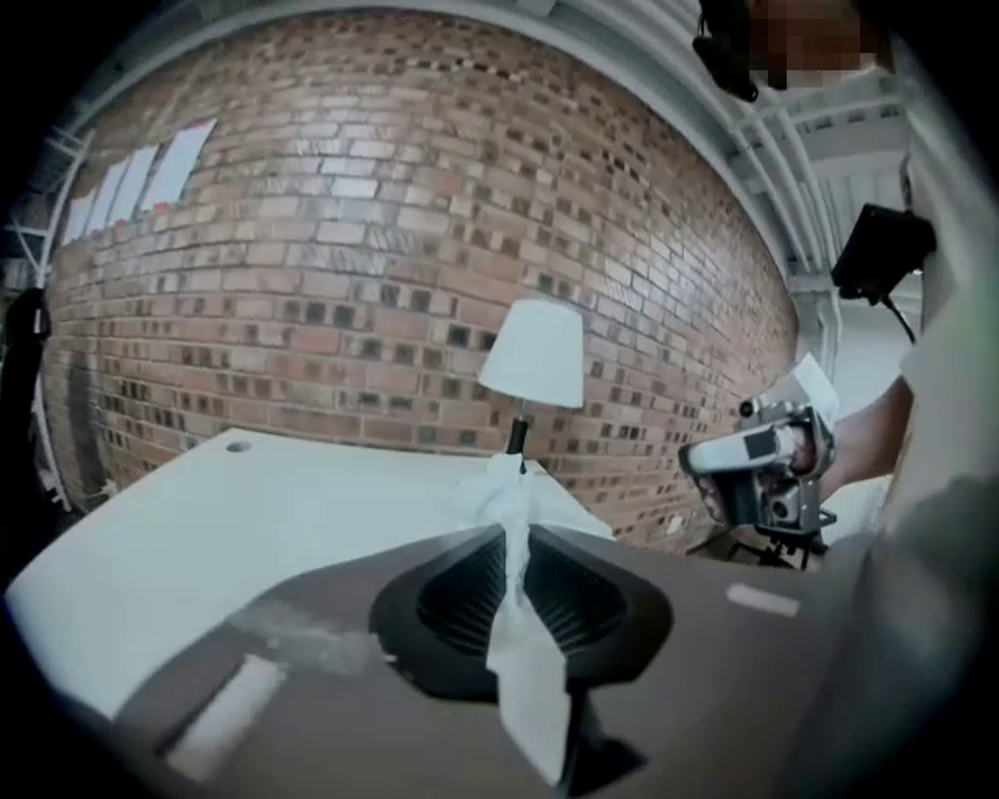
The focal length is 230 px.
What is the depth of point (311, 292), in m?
0.40
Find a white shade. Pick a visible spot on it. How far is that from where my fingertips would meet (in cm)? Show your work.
Where the fingertips would meet: pixel (523, 516), depth ≈ 11.0 cm
White shade: pixel (536, 356), depth ≈ 39.0 cm
Forward = object depth - fingertip depth = 39.0 - 11.0 = 28.0 cm
Right of the fingertips ≈ 4.1 cm
Down from the fingertips ≈ -14.0 cm
Distance = sqrt(forward^2 + right^2 + down^2) = sqrt(28.0^2 + 4.1^2 + (-14.0)^2) = 31.6 cm
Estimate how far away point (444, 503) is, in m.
0.38
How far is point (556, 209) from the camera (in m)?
0.52
